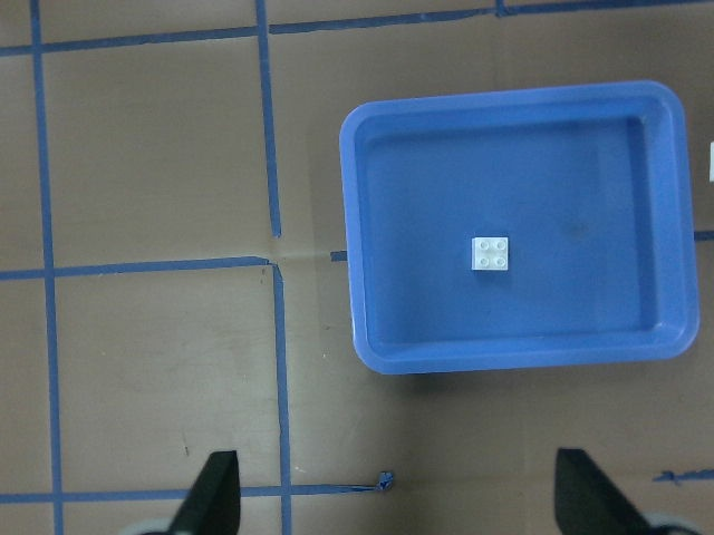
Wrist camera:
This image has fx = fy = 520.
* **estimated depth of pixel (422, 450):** 21 in
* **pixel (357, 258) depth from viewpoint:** 20 in
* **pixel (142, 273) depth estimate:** 21 in
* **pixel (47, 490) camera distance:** 21 in
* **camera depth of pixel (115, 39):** 21 in
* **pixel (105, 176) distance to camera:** 21 in
